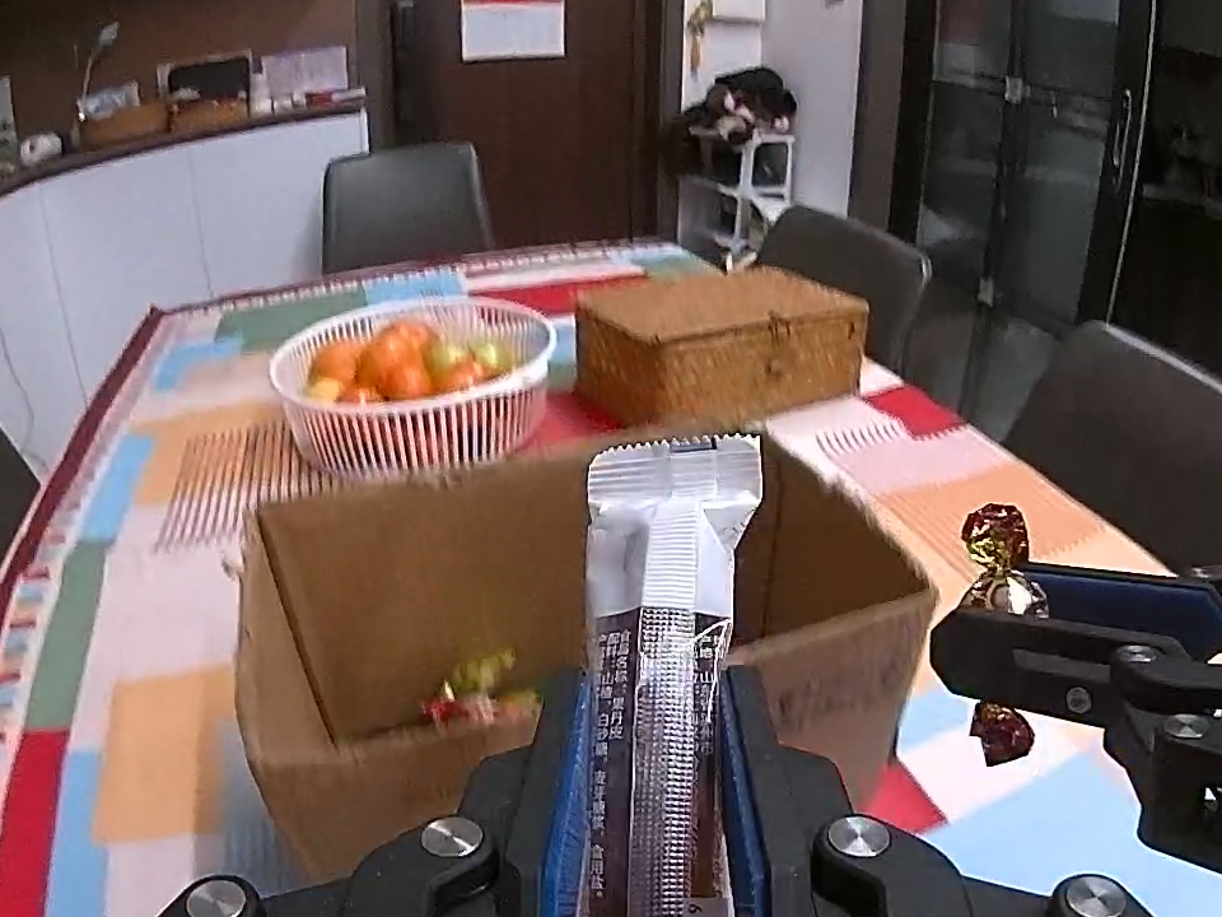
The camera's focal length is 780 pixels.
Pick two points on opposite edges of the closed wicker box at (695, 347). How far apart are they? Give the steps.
Actual span: about 27.7 cm
Edges: (579, 350), (865, 345)
Span in the image = sqrt((865 - 579)^2 + (350 - 345)^2) = 286 px
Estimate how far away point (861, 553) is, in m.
0.30
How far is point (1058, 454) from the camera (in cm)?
71.4
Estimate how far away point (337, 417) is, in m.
0.56
